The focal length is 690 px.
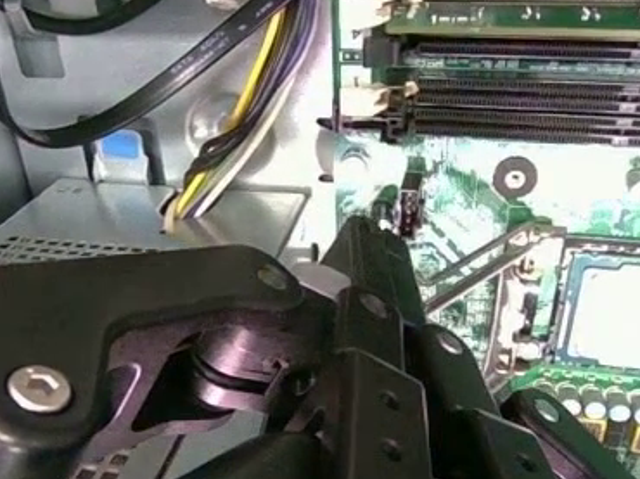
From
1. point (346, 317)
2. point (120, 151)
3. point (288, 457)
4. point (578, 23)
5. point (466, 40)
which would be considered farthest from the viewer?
point (120, 151)

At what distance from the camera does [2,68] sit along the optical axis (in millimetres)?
215

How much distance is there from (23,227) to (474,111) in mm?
130

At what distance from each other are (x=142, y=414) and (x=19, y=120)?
0.15 meters

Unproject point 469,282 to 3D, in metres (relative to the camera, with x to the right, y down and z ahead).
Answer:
(0.044, 0.013, 0.203)

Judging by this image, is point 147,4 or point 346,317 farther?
point 147,4

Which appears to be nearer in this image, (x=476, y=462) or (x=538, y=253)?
(x=476, y=462)

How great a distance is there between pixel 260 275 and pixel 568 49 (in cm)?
10.0

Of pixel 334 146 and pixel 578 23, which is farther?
pixel 334 146

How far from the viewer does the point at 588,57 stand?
0.16 meters

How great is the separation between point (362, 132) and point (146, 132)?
7.3 cm

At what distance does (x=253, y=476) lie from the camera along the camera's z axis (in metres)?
0.08

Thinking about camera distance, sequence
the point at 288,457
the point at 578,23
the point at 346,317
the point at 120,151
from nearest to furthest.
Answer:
the point at 288,457, the point at 346,317, the point at 578,23, the point at 120,151

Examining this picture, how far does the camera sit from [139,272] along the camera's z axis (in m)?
0.10

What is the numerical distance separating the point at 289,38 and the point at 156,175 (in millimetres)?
72

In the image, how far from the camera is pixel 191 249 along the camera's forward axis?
0.11m

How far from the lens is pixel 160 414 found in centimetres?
10.2

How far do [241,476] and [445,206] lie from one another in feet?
0.43

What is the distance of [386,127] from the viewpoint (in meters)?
0.17

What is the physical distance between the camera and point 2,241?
0.19 meters

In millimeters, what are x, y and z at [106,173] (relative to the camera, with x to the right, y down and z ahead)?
(-69, -21, 224)

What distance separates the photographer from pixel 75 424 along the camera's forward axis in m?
0.07

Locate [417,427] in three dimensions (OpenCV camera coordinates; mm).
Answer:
(13, 25, 88)
